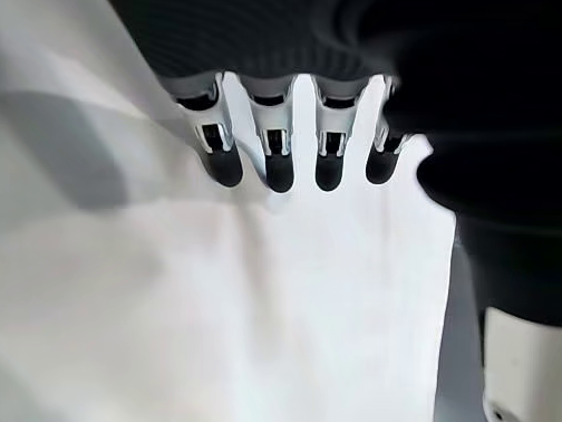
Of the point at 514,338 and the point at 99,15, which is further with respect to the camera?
the point at 99,15

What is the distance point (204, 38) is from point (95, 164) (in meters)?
0.059

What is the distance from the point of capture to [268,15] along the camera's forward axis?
0.058 metres

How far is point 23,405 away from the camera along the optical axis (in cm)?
9.3

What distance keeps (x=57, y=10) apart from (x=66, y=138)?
0.032 metres

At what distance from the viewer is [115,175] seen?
0.359ft

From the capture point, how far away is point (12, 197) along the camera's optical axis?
0.303 feet

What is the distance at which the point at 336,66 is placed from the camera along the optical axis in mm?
67

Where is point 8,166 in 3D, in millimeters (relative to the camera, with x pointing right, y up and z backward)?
(-67, 10, -92)

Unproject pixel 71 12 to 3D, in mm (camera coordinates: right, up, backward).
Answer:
(-55, 52, -101)

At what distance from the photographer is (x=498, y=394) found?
0.067 meters

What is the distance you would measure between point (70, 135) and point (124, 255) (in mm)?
36

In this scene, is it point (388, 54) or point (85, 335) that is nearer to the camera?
point (388, 54)

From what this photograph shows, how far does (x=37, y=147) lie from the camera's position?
9.6 cm

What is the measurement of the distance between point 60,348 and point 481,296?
0.358 ft

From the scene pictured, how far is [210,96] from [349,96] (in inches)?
1.81

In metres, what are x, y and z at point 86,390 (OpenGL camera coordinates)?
(-0.058, -0.054, -0.104)

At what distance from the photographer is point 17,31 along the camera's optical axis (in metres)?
0.093

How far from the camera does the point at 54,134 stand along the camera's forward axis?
0.099 metres
